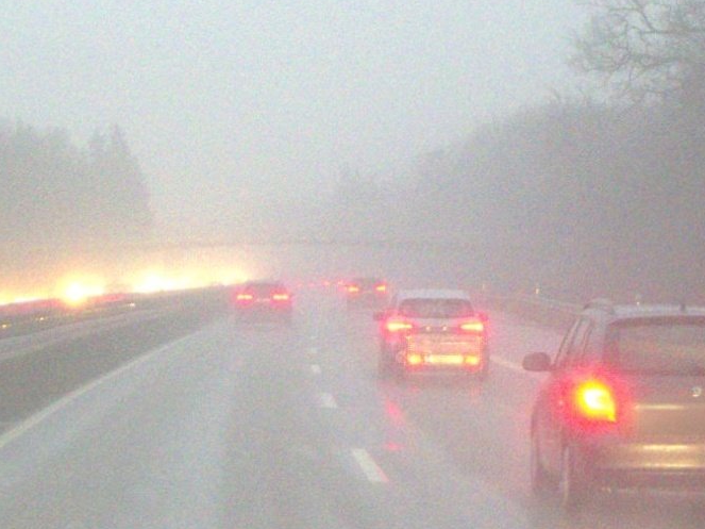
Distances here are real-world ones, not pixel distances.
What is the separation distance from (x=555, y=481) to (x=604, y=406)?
581mm

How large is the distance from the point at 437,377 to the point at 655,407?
33056mm

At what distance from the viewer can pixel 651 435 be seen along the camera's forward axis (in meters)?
23.4

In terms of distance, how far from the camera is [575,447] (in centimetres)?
2352

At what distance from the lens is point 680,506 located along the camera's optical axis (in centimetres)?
2341

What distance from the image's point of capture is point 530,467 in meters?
23.5

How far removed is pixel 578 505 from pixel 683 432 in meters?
0.82

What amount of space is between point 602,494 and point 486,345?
32850mm

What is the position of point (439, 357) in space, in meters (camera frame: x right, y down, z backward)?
(1.35, 1.43, -56.49)

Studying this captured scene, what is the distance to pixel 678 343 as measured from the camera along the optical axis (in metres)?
23.5

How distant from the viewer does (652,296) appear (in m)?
23.5

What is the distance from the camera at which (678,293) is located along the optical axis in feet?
76.8

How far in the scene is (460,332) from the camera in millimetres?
56460

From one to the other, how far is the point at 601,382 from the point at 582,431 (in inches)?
14.4

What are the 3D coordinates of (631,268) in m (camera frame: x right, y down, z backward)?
(1.79, 0.03, -23.46)

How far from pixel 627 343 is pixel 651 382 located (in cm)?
31

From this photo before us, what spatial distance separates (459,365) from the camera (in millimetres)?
56584

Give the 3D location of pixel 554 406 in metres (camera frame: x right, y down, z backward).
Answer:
(1.30, 0.90, -23.51)
